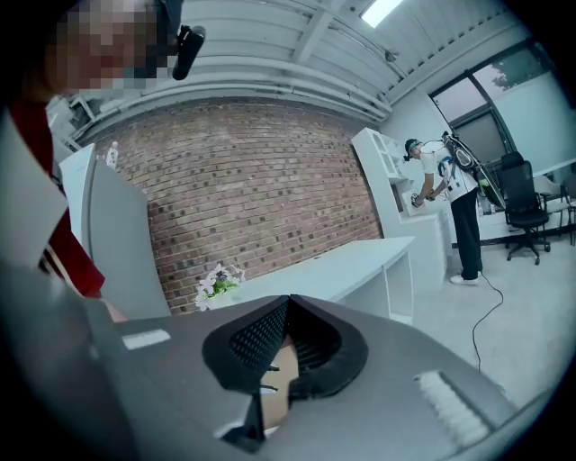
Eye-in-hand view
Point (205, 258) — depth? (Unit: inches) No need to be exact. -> around 32 inches
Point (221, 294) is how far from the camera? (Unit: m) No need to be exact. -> around 0.47 meters
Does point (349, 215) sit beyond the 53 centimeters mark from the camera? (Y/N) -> Y
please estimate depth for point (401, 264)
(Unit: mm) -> around 778 millimeters
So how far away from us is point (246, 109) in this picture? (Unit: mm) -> around 1050 millimeters
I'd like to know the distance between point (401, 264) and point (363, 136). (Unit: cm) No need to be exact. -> around 140 centimeters
